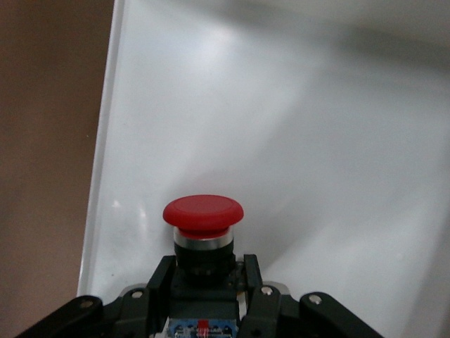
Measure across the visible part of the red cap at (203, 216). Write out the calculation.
Real span: about 3.7 cm
Endpoints: (163, 216), (242, 216)
Apparent span = 242 - 163 = 79 px
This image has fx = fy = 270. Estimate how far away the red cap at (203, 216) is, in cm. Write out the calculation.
Distance = focal length * real span / apparent span = 270 * 3.7 / 79 = 12.6 cm
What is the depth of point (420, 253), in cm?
20.0
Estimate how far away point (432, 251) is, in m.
0.200
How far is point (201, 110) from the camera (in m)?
0.185
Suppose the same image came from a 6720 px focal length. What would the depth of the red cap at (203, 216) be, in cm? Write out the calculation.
Distance = focal length * real span / apparent span = 6720 * 3.7 / 79 = 314.7 cm
